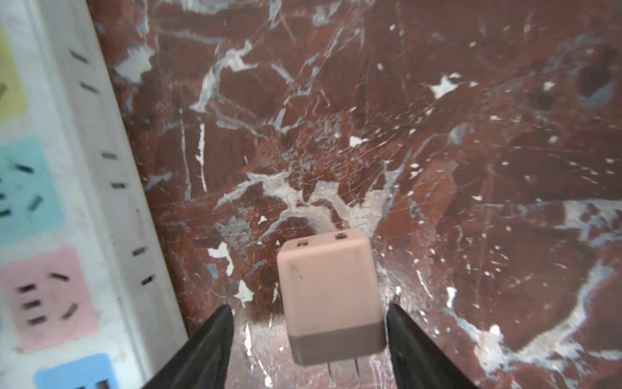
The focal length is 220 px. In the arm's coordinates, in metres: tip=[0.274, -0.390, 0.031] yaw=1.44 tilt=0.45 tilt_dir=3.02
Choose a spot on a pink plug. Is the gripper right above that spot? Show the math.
Pink plug: at (328, 289)
Spot straight below the gripper: (308, 319)
Offset right in the image ≈ 0.008 m
Offset up in the image ≈ 0.013 m
Image right, in the arm's axes = (cos(yaw), sin(yaw)) = (cos(1.44), sin(1.44)) = (0.130, 0.991)
Image up, in the arm's axes = (-sin(yaw), cos(yaw)) = (-0.991, 0.130)
Move = offset right · image right + offset up · image up = 0.008 · (0.130, 0.991) + 0.013 · (-0.991, 0.130) = (-0.012, 0.010) m
New position = tip + move = (0.274, -0.390) + (-0.012, 0.010) = (0.262, -0.380) m
Length of the move = √((-0.012)² + 0.010²) = 0.016 m
Lined up (within 0.02 m)? 0.016 < 0.02, so yes
